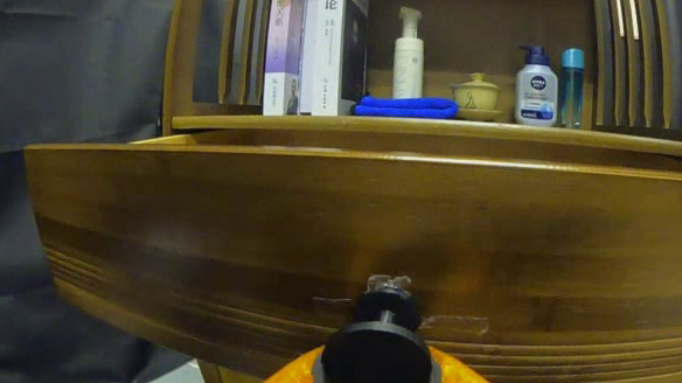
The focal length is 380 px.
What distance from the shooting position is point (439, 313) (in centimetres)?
14.8

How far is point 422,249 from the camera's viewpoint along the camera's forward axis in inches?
5.65

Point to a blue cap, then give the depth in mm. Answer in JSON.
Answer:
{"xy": [573, 57], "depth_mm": 457}

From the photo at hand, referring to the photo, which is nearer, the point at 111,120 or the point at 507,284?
the point at 507,284

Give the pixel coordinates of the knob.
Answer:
(378, 348)

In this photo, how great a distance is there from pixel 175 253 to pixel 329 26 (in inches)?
15.77

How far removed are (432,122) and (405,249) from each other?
0.193 m

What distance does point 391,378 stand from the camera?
0.106 m

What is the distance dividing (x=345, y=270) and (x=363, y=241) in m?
0.018

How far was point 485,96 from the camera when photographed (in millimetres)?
513

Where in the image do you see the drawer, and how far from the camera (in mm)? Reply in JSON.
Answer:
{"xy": [436, 231], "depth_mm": 140}

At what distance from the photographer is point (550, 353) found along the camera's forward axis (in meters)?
0.138

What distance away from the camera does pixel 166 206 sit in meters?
0.174

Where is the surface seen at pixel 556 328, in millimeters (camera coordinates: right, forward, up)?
(90, 135, -68)

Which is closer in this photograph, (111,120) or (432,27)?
(432,27)

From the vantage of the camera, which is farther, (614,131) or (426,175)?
(614,131)

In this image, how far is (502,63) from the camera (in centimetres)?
57.8

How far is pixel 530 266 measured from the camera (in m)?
0.133

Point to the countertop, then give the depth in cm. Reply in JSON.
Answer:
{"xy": [436, 129], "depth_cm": 30.2}

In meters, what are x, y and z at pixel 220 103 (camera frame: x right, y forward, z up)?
(-0.158, 0.467, 0.130)

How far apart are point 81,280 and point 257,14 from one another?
18.38 inches
